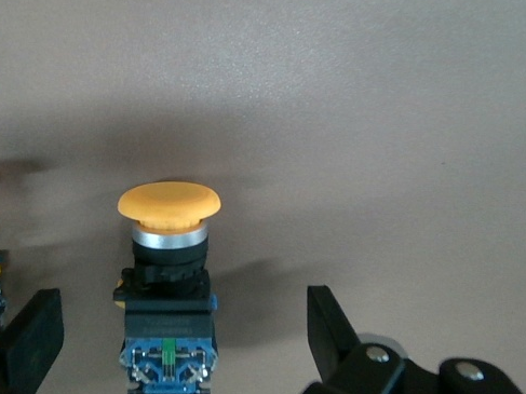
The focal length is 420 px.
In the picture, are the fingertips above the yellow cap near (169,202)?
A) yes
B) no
B

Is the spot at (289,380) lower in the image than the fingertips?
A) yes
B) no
A

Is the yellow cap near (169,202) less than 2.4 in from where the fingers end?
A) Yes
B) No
A

